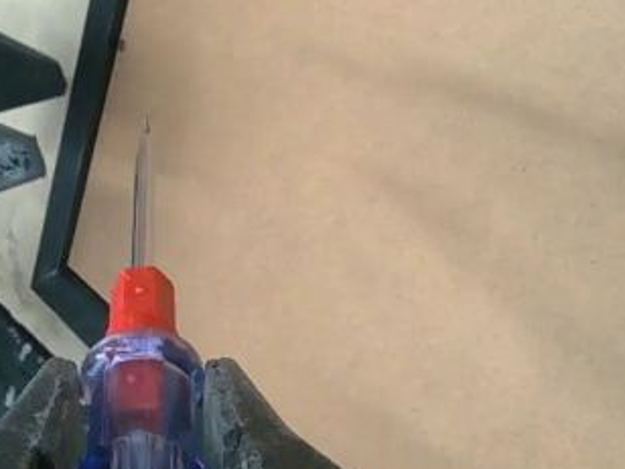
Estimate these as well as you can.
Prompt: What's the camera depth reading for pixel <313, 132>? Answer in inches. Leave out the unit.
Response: 10.2

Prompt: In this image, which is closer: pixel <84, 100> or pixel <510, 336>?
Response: pixel <510, 336>

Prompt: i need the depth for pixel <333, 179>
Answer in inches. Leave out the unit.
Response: 10.0

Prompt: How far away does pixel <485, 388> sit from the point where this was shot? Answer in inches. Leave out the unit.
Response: 8.8

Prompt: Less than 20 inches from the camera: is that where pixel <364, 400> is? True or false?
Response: True.

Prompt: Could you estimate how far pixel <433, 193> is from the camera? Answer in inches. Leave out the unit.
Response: 9.1

